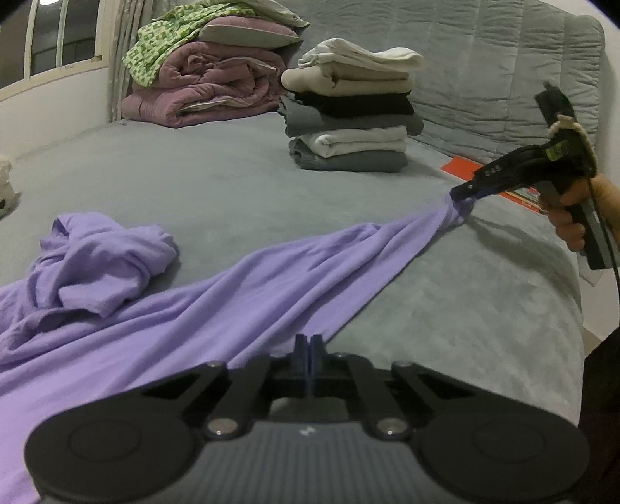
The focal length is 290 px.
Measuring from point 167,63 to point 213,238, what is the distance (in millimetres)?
850

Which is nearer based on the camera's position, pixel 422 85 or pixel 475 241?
pixel 475 241

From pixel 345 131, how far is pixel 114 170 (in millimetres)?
412

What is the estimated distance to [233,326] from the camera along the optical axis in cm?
15.9

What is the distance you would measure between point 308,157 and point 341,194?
0.122m

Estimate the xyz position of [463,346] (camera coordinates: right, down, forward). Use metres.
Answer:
(0.103, 0.048, 0.168)

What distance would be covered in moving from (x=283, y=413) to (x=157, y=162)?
1.590 ft

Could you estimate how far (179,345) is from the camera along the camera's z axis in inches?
5.76

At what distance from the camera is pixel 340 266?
20.7 cm

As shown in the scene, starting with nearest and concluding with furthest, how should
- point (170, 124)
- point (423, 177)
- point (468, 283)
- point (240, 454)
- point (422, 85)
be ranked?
point (240, 454) → point (468, 283) → point (423, 177) → point (422, 85) → point (170, 124)

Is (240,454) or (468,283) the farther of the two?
(468,283)

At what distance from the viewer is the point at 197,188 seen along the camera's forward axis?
0.344 metres

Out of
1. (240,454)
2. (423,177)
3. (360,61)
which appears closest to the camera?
(240,454)

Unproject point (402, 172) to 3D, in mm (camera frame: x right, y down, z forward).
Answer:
(172, -184, 486)

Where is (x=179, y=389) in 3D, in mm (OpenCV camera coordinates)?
(-40, 36, 78)

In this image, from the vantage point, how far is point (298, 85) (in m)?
0.413

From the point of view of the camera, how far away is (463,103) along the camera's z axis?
59.7cm

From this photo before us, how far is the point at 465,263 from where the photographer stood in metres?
0.250

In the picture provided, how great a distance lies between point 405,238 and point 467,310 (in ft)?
0.283

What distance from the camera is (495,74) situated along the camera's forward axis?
19.93 inches

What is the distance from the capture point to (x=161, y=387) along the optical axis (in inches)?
3.01

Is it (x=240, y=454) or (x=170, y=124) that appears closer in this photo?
(x=240, y=454)

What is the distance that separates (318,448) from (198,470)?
26 mm
